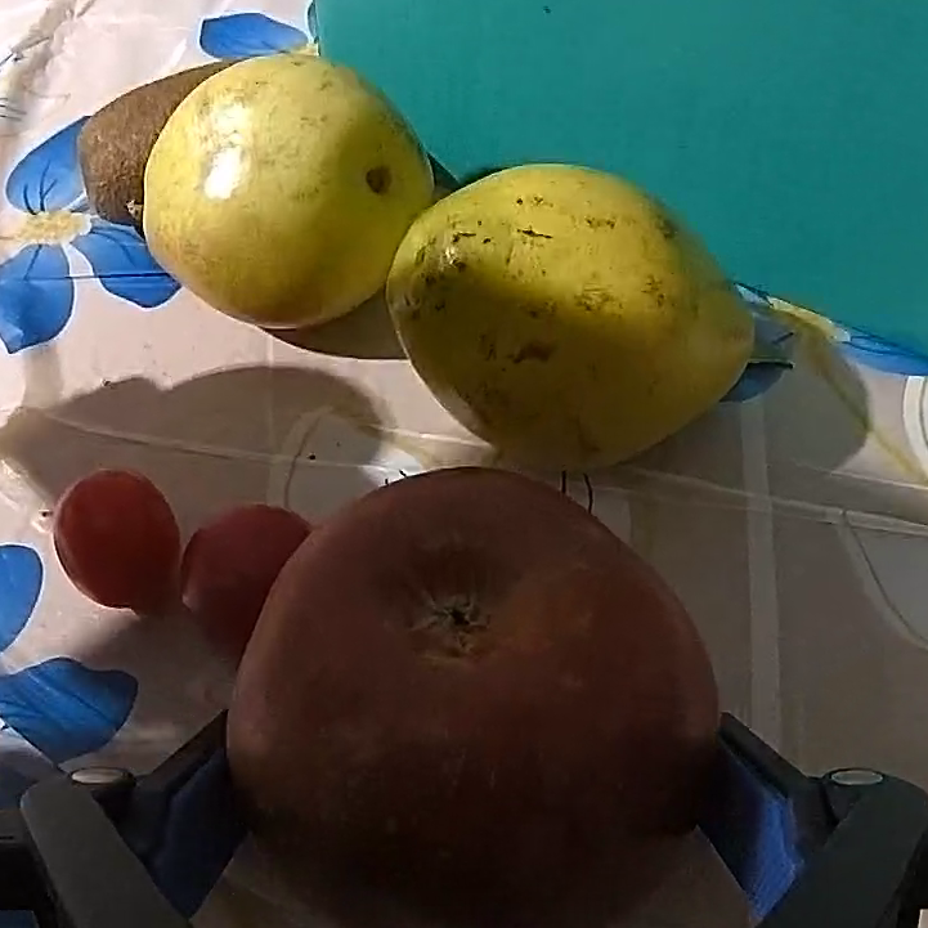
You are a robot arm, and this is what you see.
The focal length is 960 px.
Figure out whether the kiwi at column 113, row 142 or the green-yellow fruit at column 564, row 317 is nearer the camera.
The green-yellow fruit, I think.
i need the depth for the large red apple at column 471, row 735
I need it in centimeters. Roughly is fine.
Roughly 10 centimeters.
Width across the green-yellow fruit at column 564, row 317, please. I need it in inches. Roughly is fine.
2 inches wide.
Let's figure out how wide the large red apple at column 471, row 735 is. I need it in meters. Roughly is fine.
My estimate is 0.06 meters.
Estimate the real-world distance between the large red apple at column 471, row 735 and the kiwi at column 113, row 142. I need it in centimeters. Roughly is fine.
20 centimeters or so.
